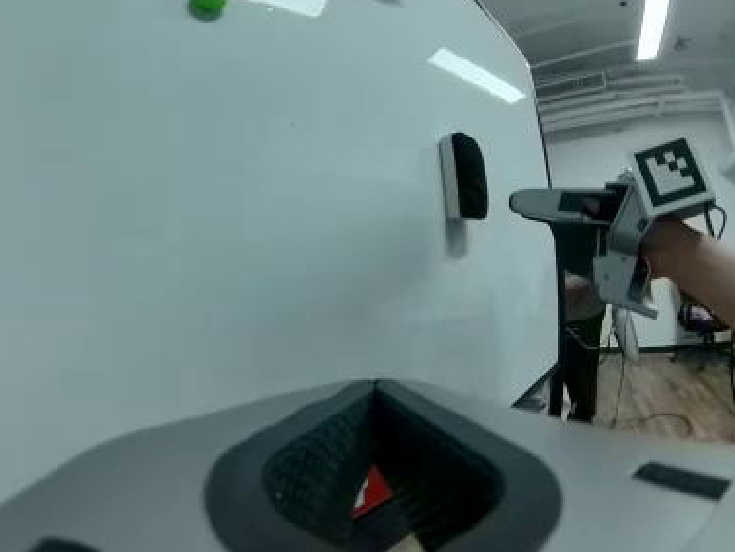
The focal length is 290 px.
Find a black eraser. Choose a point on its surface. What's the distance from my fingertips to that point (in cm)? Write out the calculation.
Where the fingertips would meet: at (387, 377), depth ≈ 11.0 cm
Black eraser: at (470, 178), depth ≈ 34.5 cm
Forward = object depth - fingertip depth = 34.5 - 11.0 = 23.5 cm
Right of the fingertips ≈ 11.9 cm
Down from the fingertips ≈ -13.3 cm
Distance = sqrt(forward^2 + right^2 + down^2) = sqrt(23.5^2 + 11.9^2 + (-13.3)^2) = 29.5 cm
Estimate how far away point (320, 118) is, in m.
0.24
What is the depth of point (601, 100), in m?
2.75
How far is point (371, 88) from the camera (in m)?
0.29
